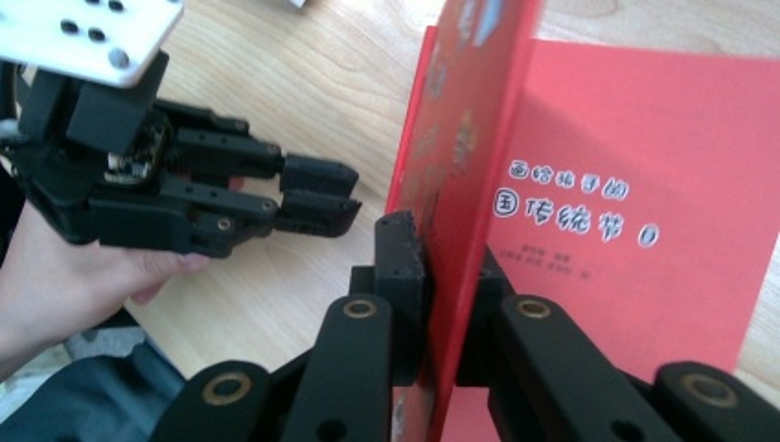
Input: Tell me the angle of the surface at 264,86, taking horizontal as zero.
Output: 0°
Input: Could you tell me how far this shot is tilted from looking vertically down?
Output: 21°
